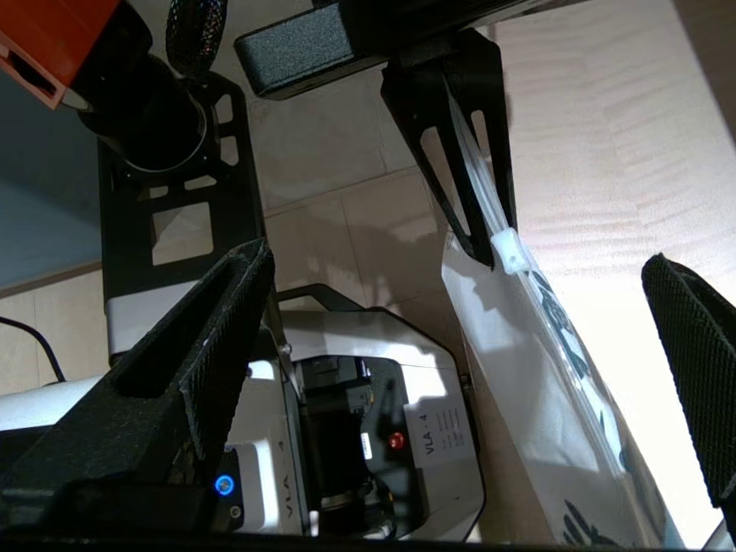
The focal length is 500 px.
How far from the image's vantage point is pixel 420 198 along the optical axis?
118.9 centimetres

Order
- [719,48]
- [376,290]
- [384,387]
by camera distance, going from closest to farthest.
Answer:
[719,48] → [384,387] → [376,290]

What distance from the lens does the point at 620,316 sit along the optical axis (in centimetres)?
30.0

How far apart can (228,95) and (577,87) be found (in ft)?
1.171

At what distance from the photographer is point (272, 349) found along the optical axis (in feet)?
1.493

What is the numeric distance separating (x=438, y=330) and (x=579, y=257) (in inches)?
31.07

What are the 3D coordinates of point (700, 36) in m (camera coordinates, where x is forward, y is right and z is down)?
(0.340, 0.244, -0.176)

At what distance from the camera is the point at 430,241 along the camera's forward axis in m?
1.152

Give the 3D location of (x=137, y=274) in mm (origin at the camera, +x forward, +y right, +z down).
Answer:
(475, -209, -2)

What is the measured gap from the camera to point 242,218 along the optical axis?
0.487m

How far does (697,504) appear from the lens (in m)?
0.264

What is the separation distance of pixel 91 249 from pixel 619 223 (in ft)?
4.149

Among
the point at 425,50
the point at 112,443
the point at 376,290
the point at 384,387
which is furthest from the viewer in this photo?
the point at 376,290

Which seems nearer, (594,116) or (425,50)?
(425,50)

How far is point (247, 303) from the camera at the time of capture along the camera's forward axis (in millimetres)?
99

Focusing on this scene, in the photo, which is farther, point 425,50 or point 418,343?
point 418,343

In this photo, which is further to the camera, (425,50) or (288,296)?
(288,296)

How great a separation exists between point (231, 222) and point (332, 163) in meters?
0.819

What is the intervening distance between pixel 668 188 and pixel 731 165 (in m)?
0.046

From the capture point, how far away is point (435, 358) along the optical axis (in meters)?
0.814

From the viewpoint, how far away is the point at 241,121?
0.521m

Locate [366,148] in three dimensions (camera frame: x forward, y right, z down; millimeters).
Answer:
(1263, -4, -324)

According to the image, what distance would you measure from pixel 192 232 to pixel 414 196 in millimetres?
773
